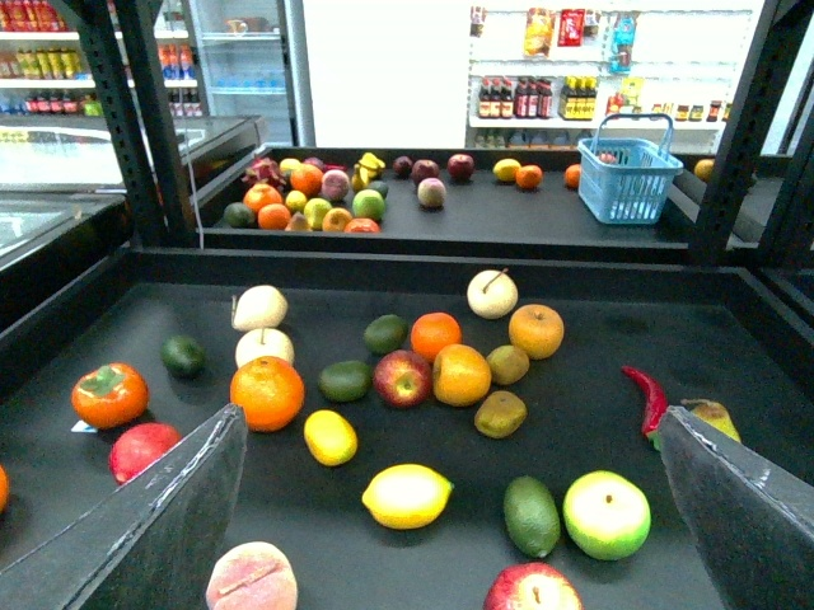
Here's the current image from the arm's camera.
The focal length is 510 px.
To wedge a folded napkin into the gap between the smaller yellow fruit at x=331, y=436 and the dark green avocado at x=529, y=515, which side of the smaller yellow fruit at x=331, y=436 should it go against, from the camera's view: right or left? Right
Between the smaller yellow fruit at x=331, y=436 and the dark green avocado at x=529, y=515, which would max() with key set to pixel x return, the dark green avocado at x=529, y=515 or the smaller yellow fruit at x=331, y=436? The dark green avocado
